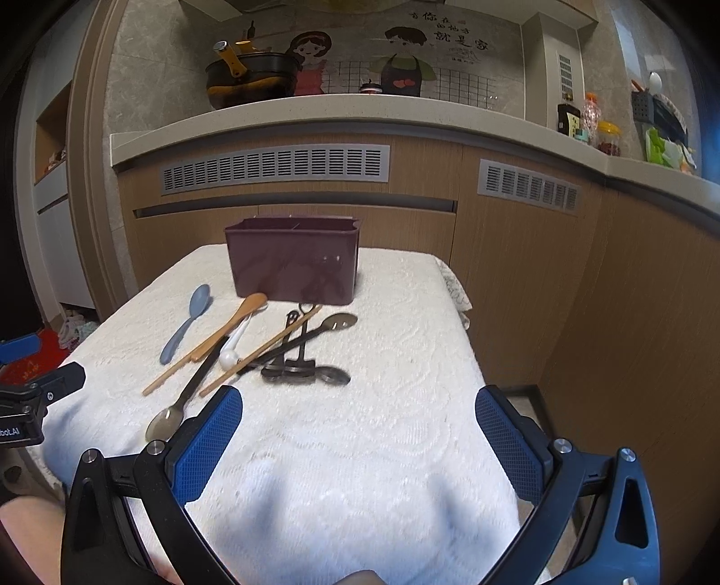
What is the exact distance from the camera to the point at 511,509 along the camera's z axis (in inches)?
5.40

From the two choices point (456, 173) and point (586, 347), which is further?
point (586, 347)

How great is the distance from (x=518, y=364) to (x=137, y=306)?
3.147ft

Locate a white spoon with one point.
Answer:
(234, 348)

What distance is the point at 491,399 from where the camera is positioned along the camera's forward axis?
0.309 feet

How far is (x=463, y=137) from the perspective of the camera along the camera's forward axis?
467 millimetres

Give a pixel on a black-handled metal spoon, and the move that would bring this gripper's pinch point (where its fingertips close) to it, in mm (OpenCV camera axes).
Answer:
(184,396), offset (-166, 50, 87)

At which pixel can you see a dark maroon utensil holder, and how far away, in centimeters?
[295, 261], 35.2 centimeters

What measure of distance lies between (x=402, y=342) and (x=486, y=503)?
202 millimetres

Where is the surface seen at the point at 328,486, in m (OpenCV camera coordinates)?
(-0.021, 0.127, 0.164)

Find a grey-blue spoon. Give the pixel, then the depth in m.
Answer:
(186,324), 0.317 m

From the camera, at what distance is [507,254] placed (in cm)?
57.9

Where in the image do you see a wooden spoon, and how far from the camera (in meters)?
(234,319), 0.327 meters

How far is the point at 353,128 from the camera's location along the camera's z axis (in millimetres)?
482

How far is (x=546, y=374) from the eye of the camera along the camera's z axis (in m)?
0.74

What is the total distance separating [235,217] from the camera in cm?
59.5

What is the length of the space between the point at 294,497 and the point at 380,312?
10.17 inches

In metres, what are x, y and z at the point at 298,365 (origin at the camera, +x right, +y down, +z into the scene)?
(-0.062, 0.061, 0.274)

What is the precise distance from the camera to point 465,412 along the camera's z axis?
0.734 feet

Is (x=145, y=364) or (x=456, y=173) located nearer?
(x=145, y=364)

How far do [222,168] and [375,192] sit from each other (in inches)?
14.28

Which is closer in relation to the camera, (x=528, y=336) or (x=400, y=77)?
(x=528, y=336)
